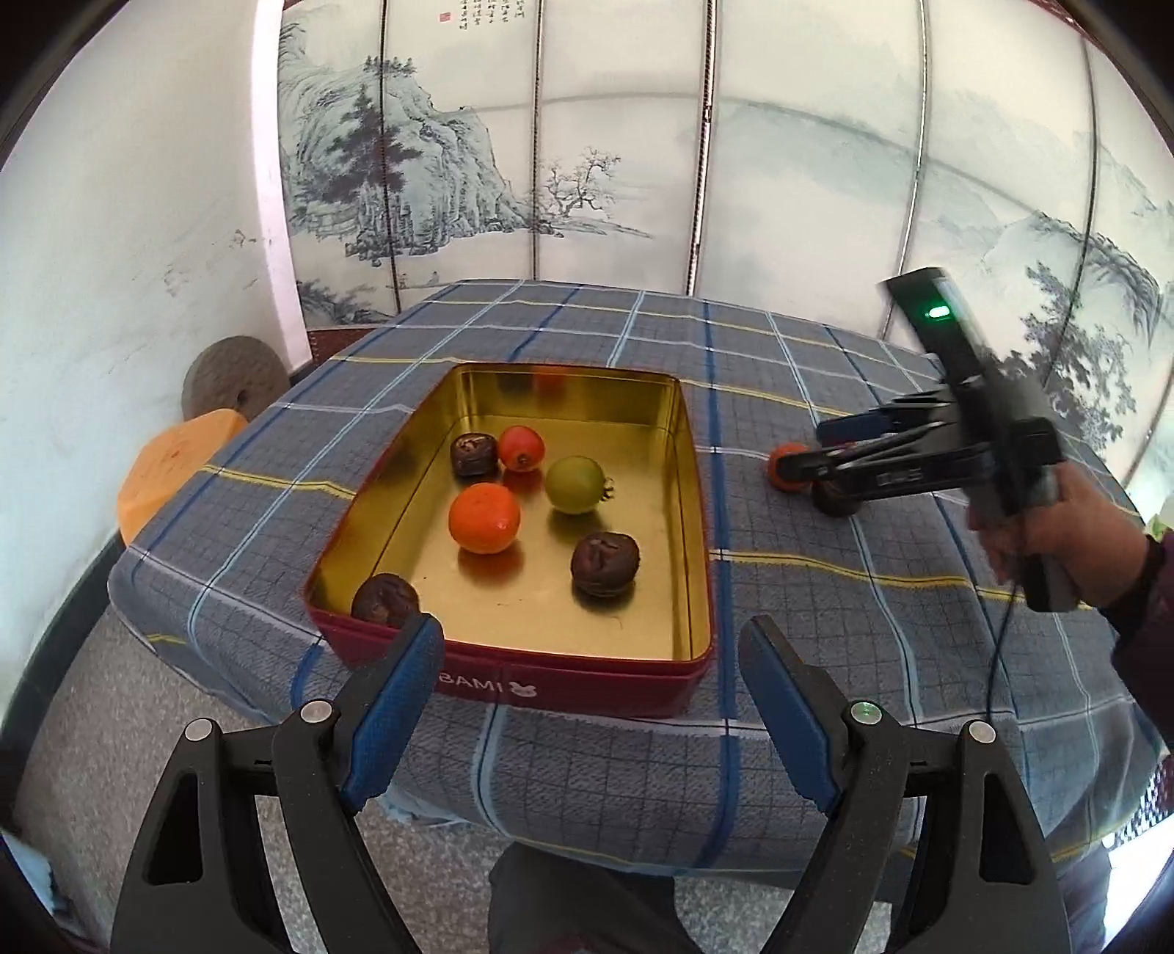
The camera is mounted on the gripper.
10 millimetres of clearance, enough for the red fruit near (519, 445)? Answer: No.
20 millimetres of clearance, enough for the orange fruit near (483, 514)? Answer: No.
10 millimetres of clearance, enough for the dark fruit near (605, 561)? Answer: No.
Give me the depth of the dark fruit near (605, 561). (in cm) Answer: 22.5
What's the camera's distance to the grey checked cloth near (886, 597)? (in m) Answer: 0.231
